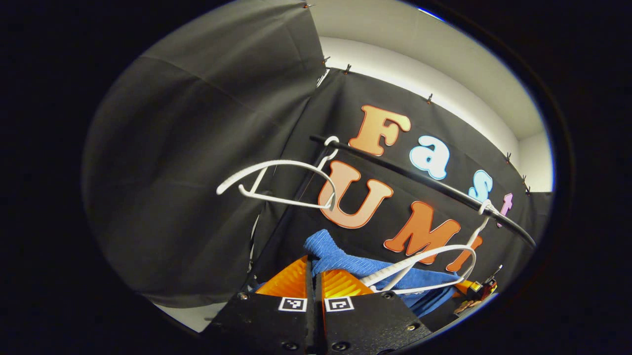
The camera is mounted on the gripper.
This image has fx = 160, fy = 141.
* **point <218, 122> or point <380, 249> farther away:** Point <380, 249>
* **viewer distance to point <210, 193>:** 21.3 in
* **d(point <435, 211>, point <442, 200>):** 2.7 in
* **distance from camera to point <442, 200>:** 23.0 in
